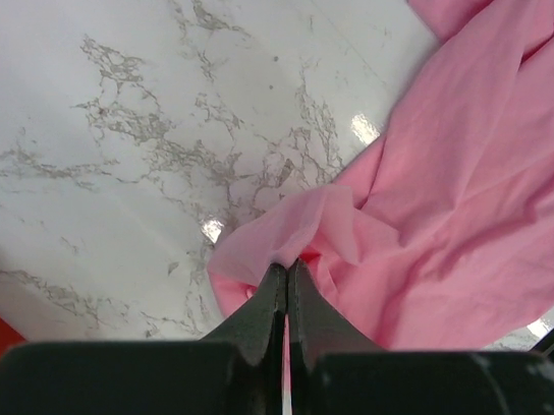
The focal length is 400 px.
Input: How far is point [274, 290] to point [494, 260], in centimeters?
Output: Measured point to point, point [274, 290] and point [494, 260] are 31.6 centimeters apart.
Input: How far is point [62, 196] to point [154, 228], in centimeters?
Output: Measured point to point, point [62, 196] and point [154, 228] are 7.7 centimeters apart.
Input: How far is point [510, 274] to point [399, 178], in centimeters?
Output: Measured point to point, point [510, 274] and point [399, 178] are 14.9 centimeters apart.
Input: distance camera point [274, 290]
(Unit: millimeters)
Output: In camera coordinates, point [274, 290] has a depth of 111 millimeters.
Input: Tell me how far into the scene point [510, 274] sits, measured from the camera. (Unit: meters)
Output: Point [510, 274] sits 0.367 meters from the camera.
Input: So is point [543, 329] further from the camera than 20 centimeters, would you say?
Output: yep
